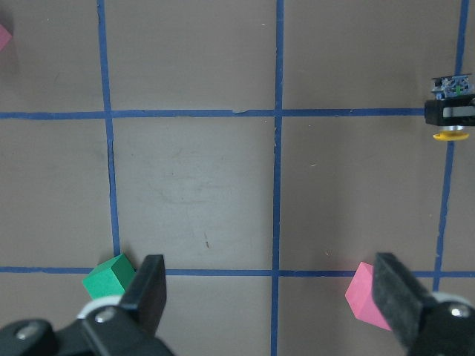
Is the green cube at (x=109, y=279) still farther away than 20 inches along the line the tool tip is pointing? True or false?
false
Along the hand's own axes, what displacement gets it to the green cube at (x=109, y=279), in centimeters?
left 20.3, down 16.7 and forward 28.7
